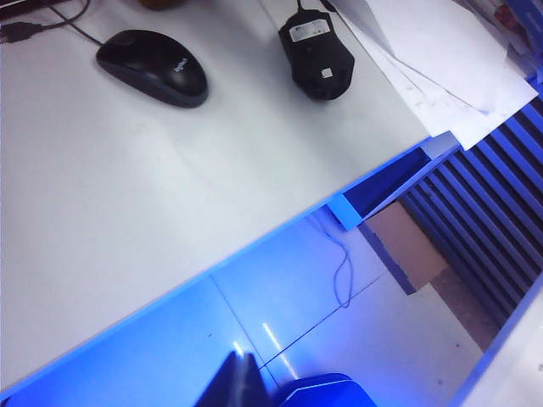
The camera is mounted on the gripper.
1. Specify the displacement of the fingertips to the mouse, resolved along the gripper's left-right, up-down and forward-back axes. No need to be exact. Don't use digits.
Right: five centimetres, up: one centimetre and forward: thirty-nine centimetres.
